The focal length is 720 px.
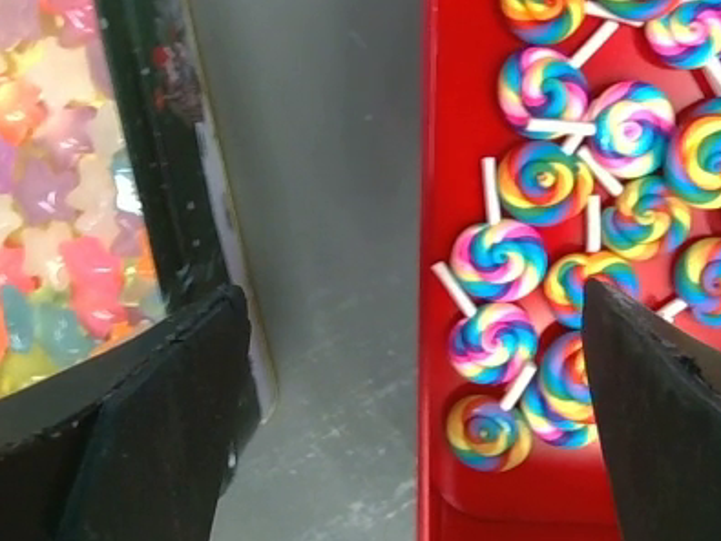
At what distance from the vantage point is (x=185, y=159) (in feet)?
0.652

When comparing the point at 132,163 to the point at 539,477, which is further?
the point at 539,477

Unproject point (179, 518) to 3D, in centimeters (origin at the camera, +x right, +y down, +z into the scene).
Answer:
(-2.7, 3.8, 11.4)

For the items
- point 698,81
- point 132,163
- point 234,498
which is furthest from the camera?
point 234,498

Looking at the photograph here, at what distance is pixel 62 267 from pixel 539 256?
5.73 inches

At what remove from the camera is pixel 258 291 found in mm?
233

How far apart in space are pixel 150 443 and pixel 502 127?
0.467 ft

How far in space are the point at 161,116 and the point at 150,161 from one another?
0.017 meters

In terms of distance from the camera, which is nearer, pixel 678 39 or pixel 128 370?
pixel 128 370

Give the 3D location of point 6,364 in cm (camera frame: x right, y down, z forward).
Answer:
(-11.3, 2.9, 23.7)

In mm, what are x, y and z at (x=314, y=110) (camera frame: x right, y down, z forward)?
(-14, -49, 217)

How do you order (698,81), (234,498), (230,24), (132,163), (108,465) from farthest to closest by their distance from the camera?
(234,498) → (230,24) → (698,81) → (132,163) → (108,465)

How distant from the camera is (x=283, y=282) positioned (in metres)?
0.231

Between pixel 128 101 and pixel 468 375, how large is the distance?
12.4 cm

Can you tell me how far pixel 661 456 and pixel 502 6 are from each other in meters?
0.138

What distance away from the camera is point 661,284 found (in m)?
0.209

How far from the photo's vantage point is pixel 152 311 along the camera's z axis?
217 millimetres

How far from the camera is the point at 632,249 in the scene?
20.4cm

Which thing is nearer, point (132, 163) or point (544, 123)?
point (132, 163)

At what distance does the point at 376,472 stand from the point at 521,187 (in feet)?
0.346

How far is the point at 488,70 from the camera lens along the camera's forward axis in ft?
0.666

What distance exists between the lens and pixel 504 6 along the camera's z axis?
19.4 cm

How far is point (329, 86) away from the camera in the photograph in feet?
0.705
